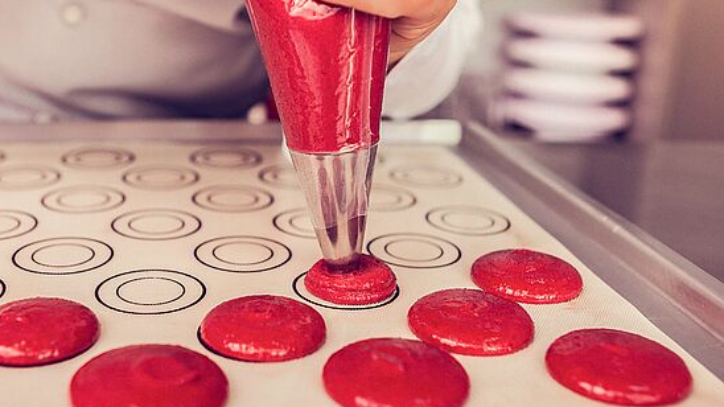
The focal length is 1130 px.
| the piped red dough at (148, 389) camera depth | 311 mm |
